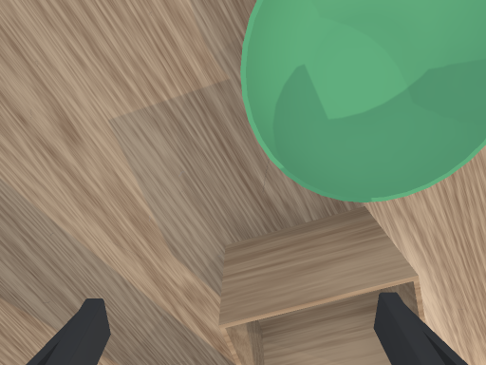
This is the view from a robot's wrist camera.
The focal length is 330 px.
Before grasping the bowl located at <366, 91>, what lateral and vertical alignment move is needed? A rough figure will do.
3 inches to the right, 2 inches up

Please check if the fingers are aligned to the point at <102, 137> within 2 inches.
No

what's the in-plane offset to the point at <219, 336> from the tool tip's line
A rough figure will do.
1 inch to the left, 7 inches down

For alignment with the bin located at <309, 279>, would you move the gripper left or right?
Right

